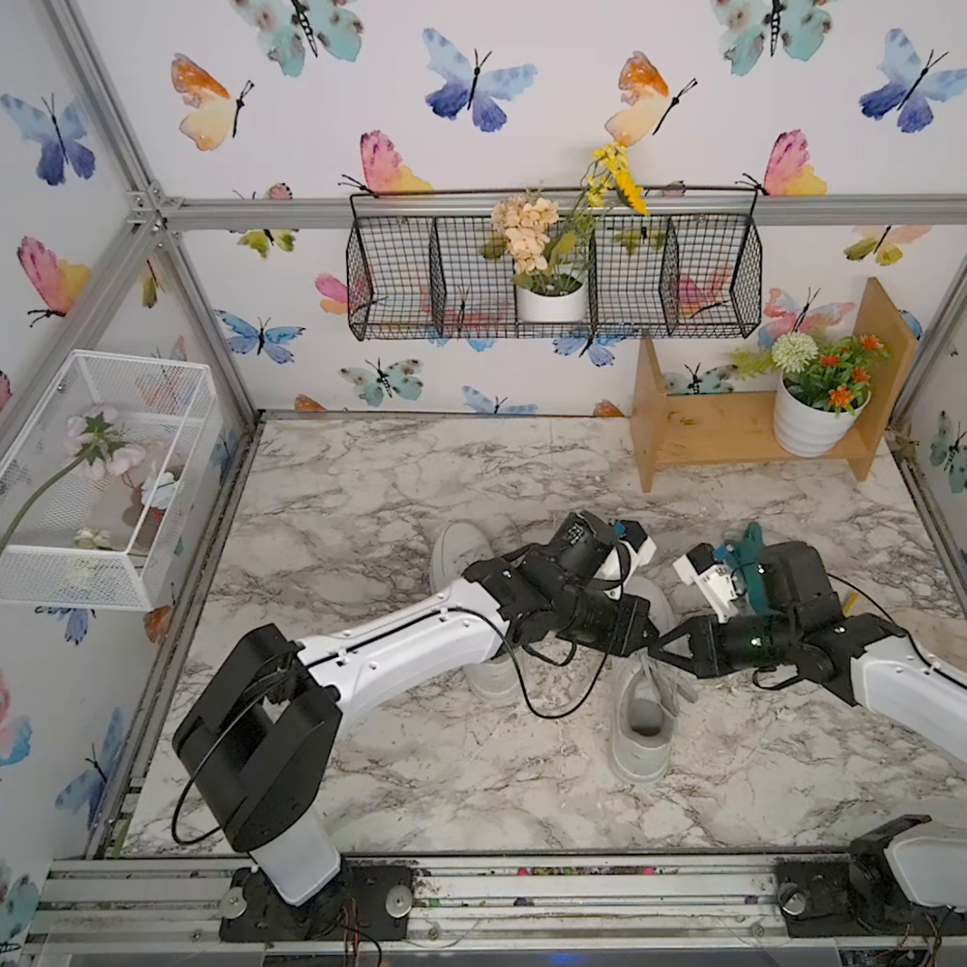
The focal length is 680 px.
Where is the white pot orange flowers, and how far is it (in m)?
(819, 391), 1.023 m
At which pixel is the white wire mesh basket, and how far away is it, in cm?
(121, 494), 74.4 cm
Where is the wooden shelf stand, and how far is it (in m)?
(699, 430), 1.115 m
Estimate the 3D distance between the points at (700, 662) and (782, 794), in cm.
24.2
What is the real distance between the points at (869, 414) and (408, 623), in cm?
79.5
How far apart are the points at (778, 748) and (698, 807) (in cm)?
13.1
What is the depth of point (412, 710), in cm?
89.4
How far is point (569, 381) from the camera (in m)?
1.158
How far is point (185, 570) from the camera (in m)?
1.085
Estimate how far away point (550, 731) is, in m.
0.879
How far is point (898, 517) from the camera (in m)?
1.094
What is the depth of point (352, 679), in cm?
47.6
